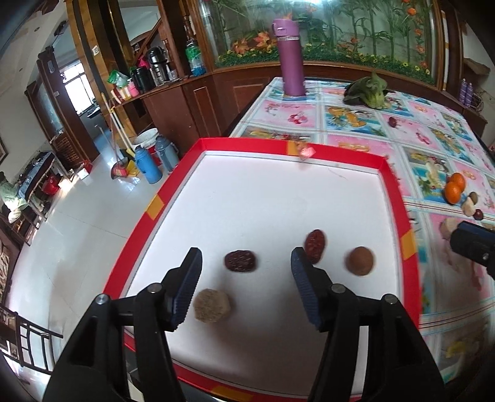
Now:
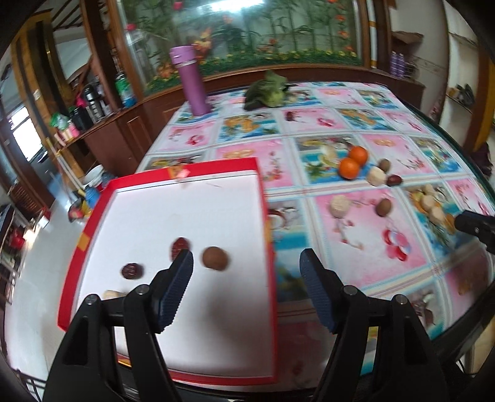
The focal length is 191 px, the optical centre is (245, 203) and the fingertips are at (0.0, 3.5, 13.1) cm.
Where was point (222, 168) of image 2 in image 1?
[350, 159]
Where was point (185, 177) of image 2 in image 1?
[310, 156]
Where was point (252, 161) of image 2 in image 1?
[381, 160]
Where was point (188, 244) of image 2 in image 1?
[325, 239]
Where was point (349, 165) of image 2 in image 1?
[454, 189]
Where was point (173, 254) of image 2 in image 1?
[313, 250]
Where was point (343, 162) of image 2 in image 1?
[449, 186]
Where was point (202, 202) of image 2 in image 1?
[329, 190]
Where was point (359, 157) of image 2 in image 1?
[460, 184]
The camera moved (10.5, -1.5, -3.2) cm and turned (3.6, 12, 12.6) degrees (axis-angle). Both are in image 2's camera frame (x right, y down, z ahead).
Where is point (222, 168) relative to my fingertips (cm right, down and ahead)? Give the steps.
In image 1: (350, 159)
Lens distortion: too large to triangulate
Depth ≈ 27.2 cm
Right of the camera = (x - centre x) × depth / focal length = (222 - 245) × 27.2 / 191 = -3.3 cm
Down from the camera = (y - centre y) × depth / focal length = (168 - 203) × 27.2 / 191 = -5.0 cm
Offset = (right, down, depth) - fingertips = (-3.3, -5.0, 27.2) - (0.0, 3.5, 13.1) = (-3.3, -8.5, 14.1) cm
If I closed now, would that point be between the fingertips? no
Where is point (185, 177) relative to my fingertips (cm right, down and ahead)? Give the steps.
In image 1: (310, 156)
Lens distortion: too large to triangulate
Depth ≈ 27.8 cm
Right of the camera ≈ -9.1 cm
Down from the camera ≈ -4.1 cm
Offset = (right, down, depth) - fingertips = (-9.1, -4.1, 27.8) - (0.0, 3.5, 13.1) = (-9.1, -7.6, 14.7) cm
If I closed now, would that point be between the fingertips? no
